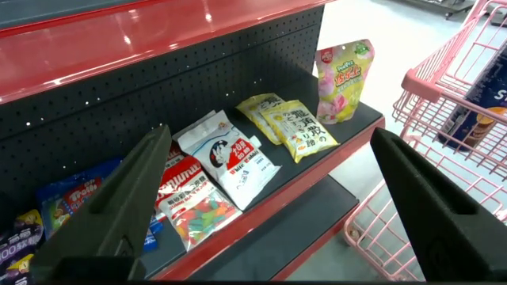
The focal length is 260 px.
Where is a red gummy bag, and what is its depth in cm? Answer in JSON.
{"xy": [194, 210], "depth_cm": 50.1}
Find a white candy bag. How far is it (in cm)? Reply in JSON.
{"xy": [230, 158], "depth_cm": 56.8}
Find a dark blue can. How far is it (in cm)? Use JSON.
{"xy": [475, 118], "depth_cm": 46.7}
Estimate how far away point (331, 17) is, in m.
2.670
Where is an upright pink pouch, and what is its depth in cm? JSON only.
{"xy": [343, 70], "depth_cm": 63.3}
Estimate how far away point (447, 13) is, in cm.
259.9
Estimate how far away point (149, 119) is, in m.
0.601
